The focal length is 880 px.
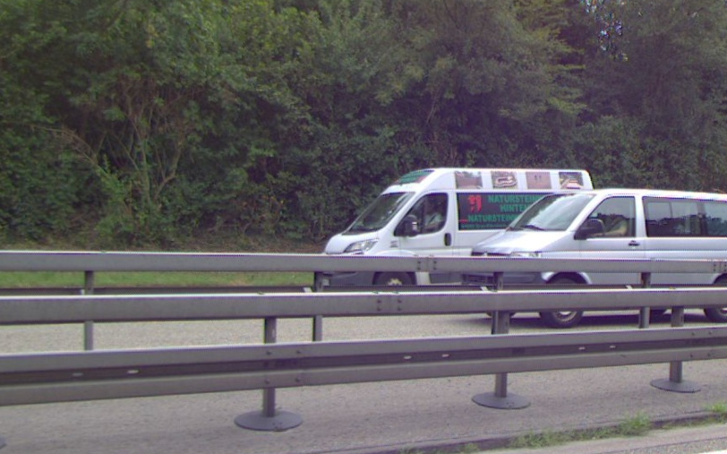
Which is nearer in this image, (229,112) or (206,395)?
(206,395)

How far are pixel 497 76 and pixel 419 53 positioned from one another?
8.33 feet

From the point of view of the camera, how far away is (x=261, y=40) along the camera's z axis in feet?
77.9

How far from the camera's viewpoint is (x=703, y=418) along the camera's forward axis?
699 centimetres

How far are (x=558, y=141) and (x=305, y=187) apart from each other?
849cm

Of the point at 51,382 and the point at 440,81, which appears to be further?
the point at 440,81

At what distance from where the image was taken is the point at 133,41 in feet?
86.8

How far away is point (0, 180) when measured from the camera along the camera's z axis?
2194cm

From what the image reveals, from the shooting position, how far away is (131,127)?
26.1 m

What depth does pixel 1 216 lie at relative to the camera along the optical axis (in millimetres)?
22334

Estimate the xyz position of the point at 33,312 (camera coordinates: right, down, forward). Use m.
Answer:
(-2.11, 0.54, 6.16)

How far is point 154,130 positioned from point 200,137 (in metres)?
1.51

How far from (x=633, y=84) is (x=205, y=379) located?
27.0 metres

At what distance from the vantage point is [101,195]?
23900 millimetres

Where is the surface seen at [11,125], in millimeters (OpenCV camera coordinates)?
(-7995, -2238, 22047)

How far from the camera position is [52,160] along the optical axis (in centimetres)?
2260

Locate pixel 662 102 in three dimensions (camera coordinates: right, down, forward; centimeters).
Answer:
(1056, -427, 3006)

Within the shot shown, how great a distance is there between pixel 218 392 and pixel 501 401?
2273 mm

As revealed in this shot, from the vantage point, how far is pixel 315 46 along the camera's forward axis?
2464cm

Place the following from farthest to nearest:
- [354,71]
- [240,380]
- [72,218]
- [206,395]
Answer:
[354,71] → [72,218] → [206,395] → [240,380]

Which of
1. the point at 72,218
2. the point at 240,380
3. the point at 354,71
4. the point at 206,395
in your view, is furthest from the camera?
the point at 354,71

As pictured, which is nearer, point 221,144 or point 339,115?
point 221,144

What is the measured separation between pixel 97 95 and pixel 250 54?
3.89m
